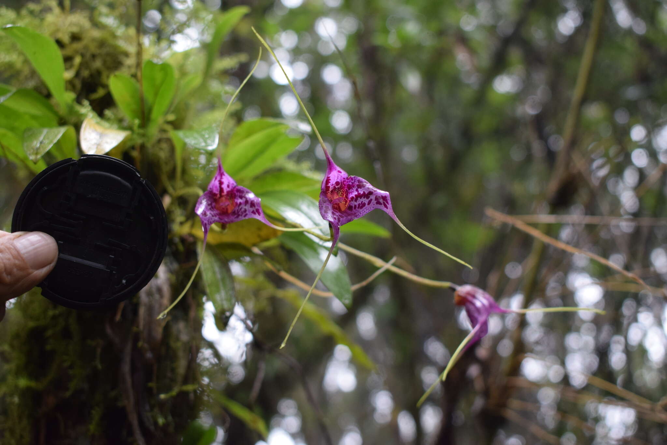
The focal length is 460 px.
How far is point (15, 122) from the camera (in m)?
0.23
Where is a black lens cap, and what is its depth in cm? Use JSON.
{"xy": [95, 229], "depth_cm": 17.7}
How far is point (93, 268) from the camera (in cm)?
17.4
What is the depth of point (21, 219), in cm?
16.7
